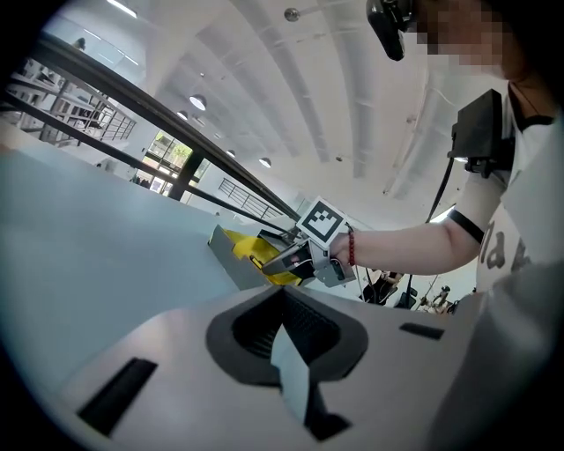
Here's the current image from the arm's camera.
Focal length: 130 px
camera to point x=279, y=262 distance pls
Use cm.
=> ~24.9 cm
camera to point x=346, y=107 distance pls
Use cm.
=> ~198.2 cm
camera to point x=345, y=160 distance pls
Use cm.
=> ~352.1 cm
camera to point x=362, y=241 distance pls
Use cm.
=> ~22.1 cm
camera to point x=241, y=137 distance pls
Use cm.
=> ~434.7 cm
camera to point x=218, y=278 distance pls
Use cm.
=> ~21.8 cm
